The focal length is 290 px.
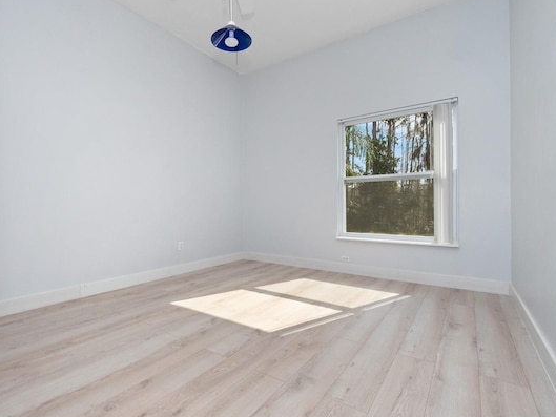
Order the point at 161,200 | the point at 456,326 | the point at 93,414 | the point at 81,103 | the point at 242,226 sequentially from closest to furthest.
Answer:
the point at 93,414
the point at 456,326
the point at 81,103
the point at 161,200
the point at 242,226

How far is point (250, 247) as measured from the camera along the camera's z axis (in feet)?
15.4

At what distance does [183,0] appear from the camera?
3.00 metres

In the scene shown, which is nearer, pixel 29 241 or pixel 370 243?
pixel 29 241

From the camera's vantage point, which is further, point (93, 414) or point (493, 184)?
point (493, 184)

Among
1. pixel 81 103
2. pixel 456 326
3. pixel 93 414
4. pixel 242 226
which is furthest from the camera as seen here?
pixel 242 226

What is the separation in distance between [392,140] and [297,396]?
123 inches

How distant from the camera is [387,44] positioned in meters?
3.54

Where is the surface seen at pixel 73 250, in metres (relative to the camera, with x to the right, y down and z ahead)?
(-1.93, 0.40, 2.65)

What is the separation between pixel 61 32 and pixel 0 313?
2.49 meters

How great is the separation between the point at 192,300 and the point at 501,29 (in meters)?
3.95

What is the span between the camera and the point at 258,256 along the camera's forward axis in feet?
15.1

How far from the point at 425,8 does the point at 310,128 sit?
180 cm

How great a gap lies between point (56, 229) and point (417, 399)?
296 centimetres

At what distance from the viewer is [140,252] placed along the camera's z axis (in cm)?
324

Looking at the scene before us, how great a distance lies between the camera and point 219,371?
155 centimetres

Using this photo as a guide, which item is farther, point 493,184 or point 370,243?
point 370,243

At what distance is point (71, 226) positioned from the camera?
2645 mm

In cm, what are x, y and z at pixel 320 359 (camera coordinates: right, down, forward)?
(23, 87, 169)

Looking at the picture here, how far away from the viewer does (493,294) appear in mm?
2913

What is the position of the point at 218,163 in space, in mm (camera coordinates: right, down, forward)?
(-906, -672, 4310)

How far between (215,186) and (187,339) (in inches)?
106

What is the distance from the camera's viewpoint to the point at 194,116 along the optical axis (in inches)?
155
